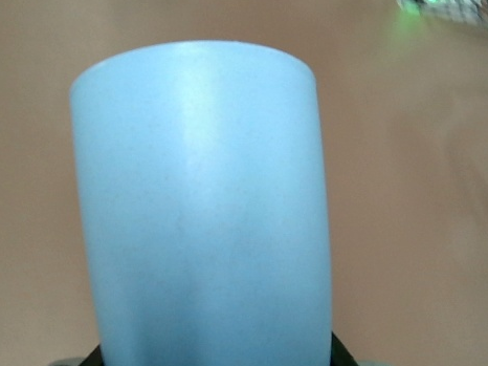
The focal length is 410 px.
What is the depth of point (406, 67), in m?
0.758
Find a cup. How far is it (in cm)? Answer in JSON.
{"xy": [199, 160], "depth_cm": 9.1}
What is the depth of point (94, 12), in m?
0.629
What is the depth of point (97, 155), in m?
0.097
